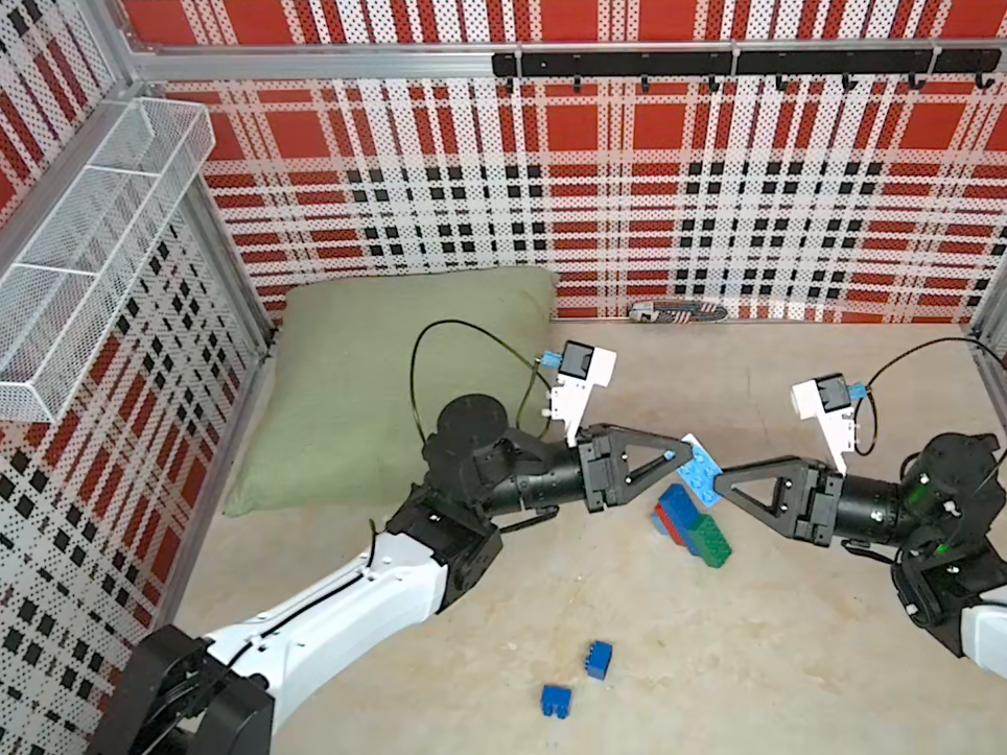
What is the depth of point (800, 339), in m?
1.240
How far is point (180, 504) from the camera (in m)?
1.049
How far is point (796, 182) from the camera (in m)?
1.089
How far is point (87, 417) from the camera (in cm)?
86.3
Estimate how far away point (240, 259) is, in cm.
116.1
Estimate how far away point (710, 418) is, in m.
1.127
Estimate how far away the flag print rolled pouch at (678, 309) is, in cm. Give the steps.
Real size ≈ 15.7 cm
Endpoints: (629, 309), (726, 309)
Size in pixels = 726 - 629 = 97 px
Focal length ≈ 770 px
Distance from the camera = focal length × real size / size in pixels = 770 × 15.7 / 97 = 124.6 cm
